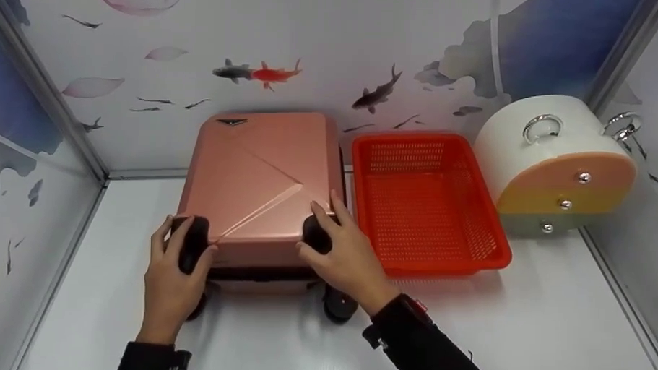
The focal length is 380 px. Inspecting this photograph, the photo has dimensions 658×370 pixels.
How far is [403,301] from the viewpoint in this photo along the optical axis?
53.5 cm

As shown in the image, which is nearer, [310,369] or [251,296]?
[310,369]

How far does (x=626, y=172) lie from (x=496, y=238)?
24.5cm

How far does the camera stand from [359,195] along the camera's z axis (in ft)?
2.645

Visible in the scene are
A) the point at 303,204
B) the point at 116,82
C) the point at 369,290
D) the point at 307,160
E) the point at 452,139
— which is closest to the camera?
the point at 369,290

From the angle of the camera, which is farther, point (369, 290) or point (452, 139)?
point (452, 139)

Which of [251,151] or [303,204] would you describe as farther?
[251,151]

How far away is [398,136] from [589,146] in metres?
0.382

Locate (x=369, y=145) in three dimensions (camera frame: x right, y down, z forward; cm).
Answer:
(9.7, -9.7, 93.7)

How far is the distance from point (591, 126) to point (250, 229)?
62.1 cm

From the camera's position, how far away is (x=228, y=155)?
72.4cm

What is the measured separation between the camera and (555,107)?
0.749 meters

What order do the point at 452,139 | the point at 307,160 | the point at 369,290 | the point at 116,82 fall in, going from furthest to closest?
the point at 452,139 → the point at 116,82 → the point at 307,160 → the point at 369,290

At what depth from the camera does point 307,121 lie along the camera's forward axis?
809 millimetres

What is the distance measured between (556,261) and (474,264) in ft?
0.790

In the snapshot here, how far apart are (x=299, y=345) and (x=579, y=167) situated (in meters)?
0.583

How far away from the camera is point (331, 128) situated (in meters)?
0.813

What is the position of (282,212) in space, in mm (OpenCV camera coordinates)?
(-80, 47, 650)

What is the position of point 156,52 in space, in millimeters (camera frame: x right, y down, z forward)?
(-359, -276, 772)

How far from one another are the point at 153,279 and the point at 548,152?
0.689 metres

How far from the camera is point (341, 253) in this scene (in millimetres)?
578

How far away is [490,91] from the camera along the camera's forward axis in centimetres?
88.3

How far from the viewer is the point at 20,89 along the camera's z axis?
0.743 meters
